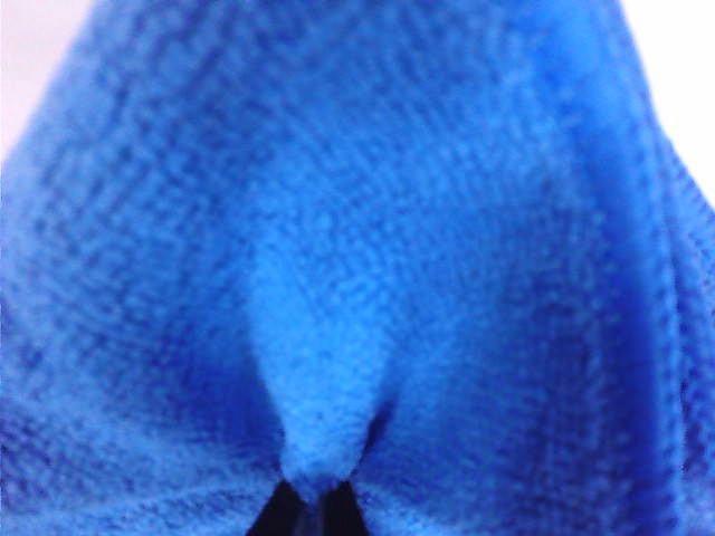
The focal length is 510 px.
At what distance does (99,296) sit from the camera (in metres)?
0.08

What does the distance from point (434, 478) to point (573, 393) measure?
0.094 ft

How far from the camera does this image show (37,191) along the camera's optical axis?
0.07 m

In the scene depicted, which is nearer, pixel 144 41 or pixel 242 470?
pixel 144 41

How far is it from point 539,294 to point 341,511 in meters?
0.05

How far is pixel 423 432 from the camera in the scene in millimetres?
92

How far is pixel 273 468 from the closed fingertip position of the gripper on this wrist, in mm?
8

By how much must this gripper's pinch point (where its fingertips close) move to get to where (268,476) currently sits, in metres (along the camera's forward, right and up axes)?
(0.002, -0.009, -0.003)

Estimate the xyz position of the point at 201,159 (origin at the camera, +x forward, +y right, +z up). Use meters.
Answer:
(0.077, -0.024, 0.016)

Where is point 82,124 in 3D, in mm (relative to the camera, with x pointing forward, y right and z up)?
(72, -39, 20)

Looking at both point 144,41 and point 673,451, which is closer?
point 144,41

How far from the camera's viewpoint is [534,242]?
8.4 centimetres

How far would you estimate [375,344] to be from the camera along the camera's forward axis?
8.9 cm

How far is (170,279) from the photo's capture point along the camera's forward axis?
0.09 metres

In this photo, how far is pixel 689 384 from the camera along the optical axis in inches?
3.82

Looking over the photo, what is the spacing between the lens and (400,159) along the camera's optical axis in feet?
0.27

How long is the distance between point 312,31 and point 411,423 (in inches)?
2.62

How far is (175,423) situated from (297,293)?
34 millimetres

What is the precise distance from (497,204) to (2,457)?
102mm

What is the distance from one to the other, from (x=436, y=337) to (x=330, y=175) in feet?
0.11

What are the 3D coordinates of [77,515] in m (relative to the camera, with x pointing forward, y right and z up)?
(0.105, -0.059, -0.052)

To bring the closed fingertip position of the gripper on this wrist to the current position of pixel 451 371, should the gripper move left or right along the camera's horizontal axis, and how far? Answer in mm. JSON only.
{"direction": "right", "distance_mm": 25}

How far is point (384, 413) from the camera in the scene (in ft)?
0.30

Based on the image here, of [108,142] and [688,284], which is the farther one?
[688,284]
